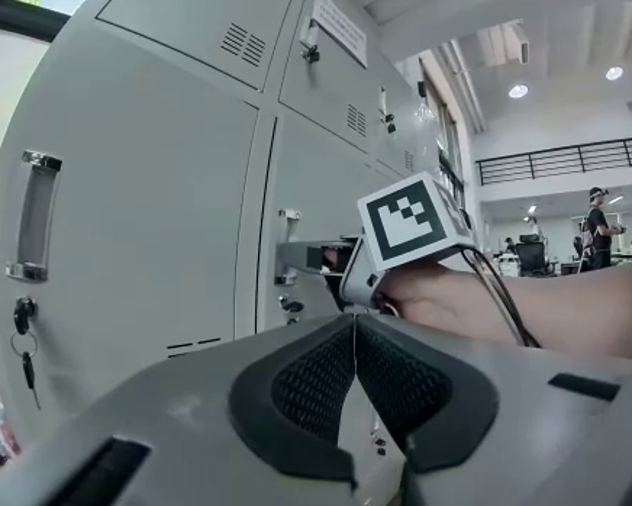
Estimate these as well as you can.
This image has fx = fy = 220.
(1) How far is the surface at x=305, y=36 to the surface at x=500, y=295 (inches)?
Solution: about 21.0 inches
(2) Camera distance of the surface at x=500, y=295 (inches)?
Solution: about 5.4 inches
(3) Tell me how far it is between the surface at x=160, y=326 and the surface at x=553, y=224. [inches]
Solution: about 267.1 inches
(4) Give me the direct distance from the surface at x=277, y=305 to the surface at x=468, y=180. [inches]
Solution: about 238.0 inches
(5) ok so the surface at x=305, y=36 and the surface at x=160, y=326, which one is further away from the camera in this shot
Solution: the surface at x=305, y=36
